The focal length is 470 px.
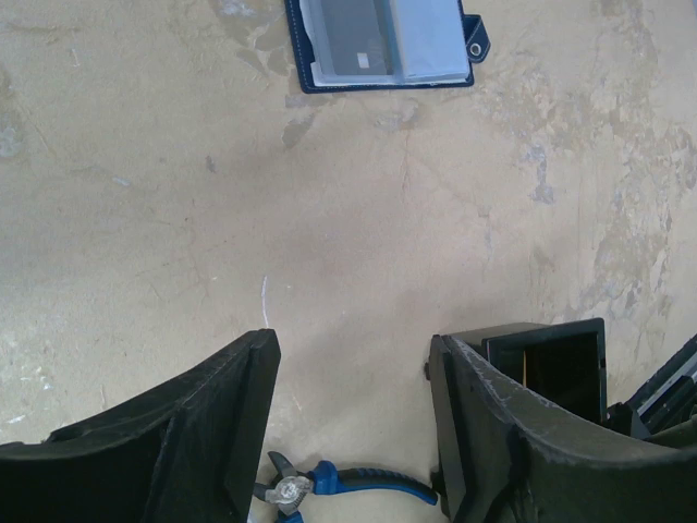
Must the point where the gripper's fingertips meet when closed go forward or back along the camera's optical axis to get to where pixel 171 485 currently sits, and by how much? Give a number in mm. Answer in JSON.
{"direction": "back", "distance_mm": 73}

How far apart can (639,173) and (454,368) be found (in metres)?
0.507

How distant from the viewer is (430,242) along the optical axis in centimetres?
38.1

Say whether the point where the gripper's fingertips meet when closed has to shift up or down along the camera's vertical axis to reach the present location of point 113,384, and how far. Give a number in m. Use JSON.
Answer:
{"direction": "down", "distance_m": 0.047}

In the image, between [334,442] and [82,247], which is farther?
[334,442]

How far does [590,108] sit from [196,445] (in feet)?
1.676

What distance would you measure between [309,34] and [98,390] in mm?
269

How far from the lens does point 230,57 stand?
0.317 metres

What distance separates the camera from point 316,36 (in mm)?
332

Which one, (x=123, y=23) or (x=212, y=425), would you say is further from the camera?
(x=123, y=23)

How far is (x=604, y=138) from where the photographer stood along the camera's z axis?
0.477 metres

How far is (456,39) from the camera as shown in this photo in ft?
1.208

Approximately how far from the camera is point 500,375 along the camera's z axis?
10.2 centimetres

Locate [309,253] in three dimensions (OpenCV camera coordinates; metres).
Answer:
(-0.027, -0.006, 0.337)

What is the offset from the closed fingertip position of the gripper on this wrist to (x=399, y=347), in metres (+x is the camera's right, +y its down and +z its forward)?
(0.038, 0.042, 0.218)

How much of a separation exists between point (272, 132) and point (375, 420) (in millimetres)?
224

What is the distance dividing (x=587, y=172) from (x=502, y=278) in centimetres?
15.8

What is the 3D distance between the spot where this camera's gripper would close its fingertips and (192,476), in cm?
7.2

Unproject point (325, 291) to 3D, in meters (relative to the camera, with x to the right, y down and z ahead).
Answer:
(-0.016, 0.022, 0.341)

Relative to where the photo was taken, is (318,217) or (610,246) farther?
(610,246)

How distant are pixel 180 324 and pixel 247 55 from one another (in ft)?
0.604

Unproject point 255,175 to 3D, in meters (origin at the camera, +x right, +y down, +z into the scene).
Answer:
(-0.062, -0.058, 0.322)

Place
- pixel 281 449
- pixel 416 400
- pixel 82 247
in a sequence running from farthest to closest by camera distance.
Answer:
pixel 416 400, pixel 281 449, pixel 82 247

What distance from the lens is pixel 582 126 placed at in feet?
1.516

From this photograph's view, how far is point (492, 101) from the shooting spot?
0.413 m

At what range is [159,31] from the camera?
0.299m

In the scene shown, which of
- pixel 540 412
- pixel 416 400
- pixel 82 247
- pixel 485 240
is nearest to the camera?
pixel 540 412
